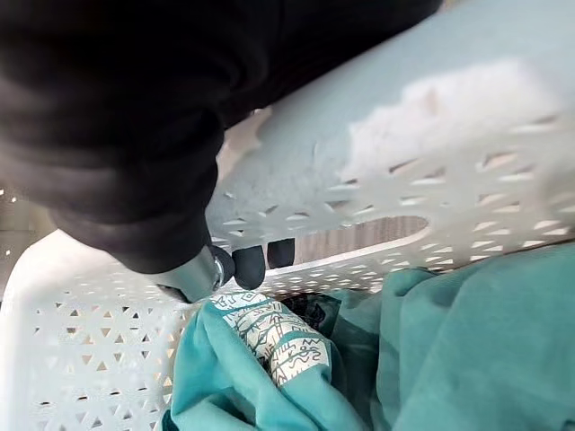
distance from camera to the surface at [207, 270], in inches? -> Close to 3.2 inches.
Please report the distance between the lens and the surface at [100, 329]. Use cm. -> Looks like 18.0 centimetres.
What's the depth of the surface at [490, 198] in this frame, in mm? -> The surface at [490, 198] sits about 71 millimetres away.
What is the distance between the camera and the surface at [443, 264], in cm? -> About 13.6 centimetres from the camera.
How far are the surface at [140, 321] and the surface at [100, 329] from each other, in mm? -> Estimated: 26 millimetres.
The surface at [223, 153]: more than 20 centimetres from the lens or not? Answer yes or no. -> No.
